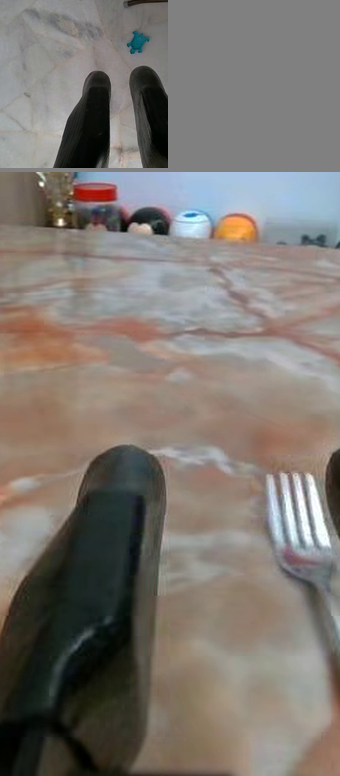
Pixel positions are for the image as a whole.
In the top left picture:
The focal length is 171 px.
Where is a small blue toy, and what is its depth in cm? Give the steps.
Position in the image: (137, 42)
Endpoints: (130, 52), (143, 33)
Apparent size = √((143 − 130)² + (52 − 33)²) = 23 px
True size ≈ 9.4 cm
Depth = focal length × true size ÷ apparent size = 171 × 9.4 ÷ 23 = 69.9 cm
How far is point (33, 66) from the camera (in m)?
0.78
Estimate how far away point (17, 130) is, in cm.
77.8
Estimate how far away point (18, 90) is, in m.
0.79
